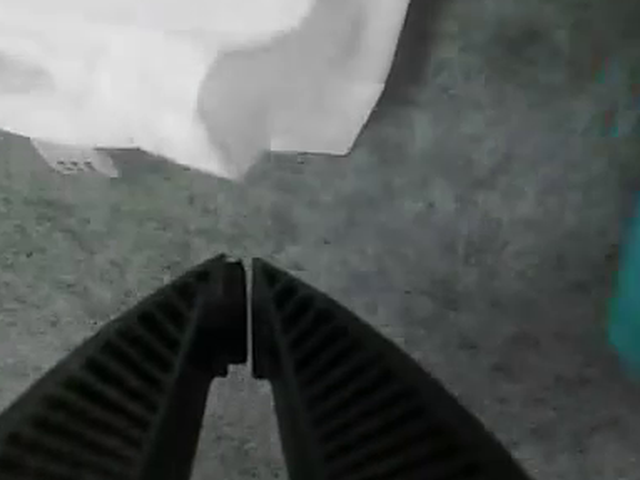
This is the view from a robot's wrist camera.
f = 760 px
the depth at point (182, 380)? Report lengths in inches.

4.2

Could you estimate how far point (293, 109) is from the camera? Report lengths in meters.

0.151

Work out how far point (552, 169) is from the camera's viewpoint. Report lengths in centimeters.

16.5

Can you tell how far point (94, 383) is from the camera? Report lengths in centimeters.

9.9

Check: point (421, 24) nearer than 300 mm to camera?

yes

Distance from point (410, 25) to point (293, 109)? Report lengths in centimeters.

2.8

